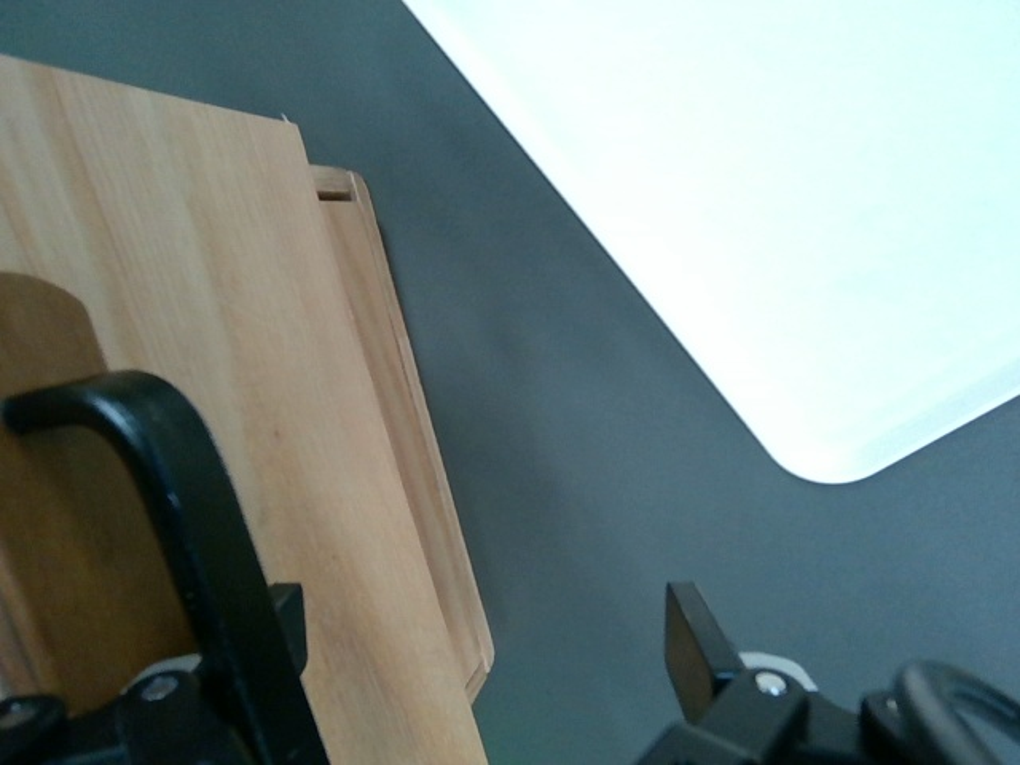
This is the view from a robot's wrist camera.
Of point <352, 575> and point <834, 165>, point <352, 575> is higher.
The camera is 34.2 cm above the tabletop.
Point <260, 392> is 20.4 cm above the tabletop.
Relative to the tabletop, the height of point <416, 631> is 16.9 cm.
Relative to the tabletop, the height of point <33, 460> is 27.3 cm.
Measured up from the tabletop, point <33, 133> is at 24.3 cm.
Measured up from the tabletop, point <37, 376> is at 26.3 cm.
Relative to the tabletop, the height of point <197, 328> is 21.9 cm.
